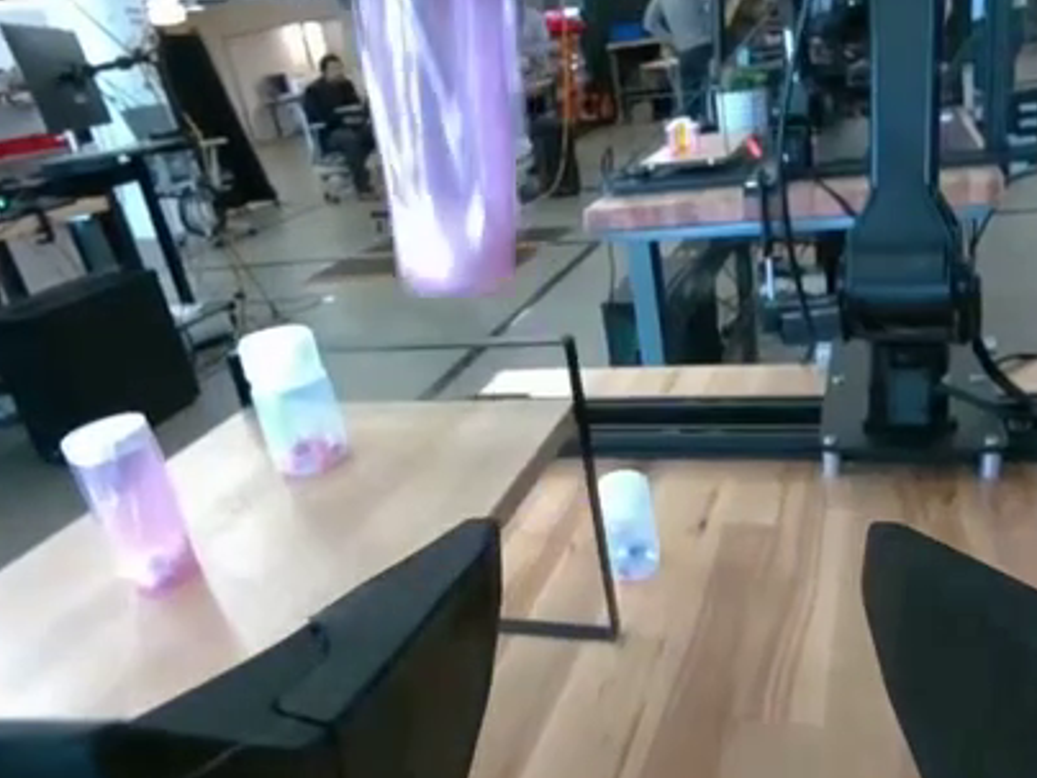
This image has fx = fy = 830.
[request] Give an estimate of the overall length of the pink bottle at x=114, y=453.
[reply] About 0.064m
